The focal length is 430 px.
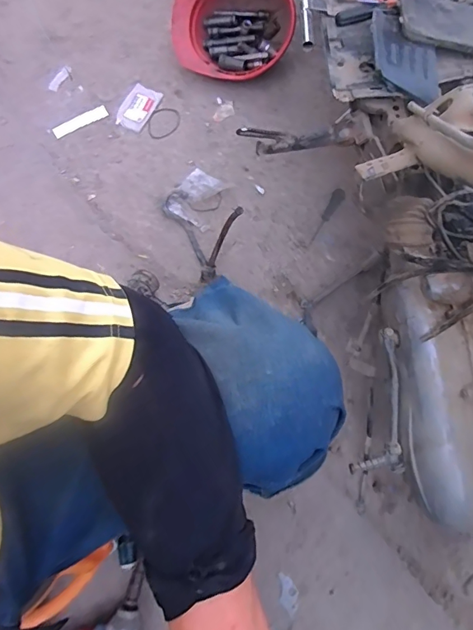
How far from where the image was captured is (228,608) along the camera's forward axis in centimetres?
28.3

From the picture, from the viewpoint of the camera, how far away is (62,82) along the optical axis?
968mm

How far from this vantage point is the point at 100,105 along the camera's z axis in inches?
37.73

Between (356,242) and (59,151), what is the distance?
69.2 cm

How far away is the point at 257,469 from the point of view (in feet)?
1.11

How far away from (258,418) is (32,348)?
0.542 feet

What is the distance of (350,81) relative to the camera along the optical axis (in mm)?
613

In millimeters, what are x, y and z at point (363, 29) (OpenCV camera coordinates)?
(206, -466, 646)

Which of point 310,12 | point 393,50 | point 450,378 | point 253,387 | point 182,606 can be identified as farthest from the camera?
point 310,12

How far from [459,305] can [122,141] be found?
78.4cm

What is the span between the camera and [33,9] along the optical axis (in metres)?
1.02

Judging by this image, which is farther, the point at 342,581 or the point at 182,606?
the point at 342,581

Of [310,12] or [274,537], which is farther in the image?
[274,537]

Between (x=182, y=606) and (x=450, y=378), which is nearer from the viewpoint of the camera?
(x=182, y=606)

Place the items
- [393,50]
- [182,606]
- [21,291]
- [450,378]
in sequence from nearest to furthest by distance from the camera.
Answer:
[21,291] < [182,606] < [450,378] < [393,50]

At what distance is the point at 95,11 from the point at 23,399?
1.15 meters

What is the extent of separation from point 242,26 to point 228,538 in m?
1.02

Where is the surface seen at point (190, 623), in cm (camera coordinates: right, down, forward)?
(-2.7, 18.0, 27.9)

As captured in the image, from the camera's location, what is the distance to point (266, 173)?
3.026 feet

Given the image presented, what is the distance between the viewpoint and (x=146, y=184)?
0.92 m

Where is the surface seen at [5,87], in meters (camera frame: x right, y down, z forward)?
(-0.548, -0.543, 0.969)

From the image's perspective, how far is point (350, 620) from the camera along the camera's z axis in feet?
2.42

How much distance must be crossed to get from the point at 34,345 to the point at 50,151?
0.88 meters
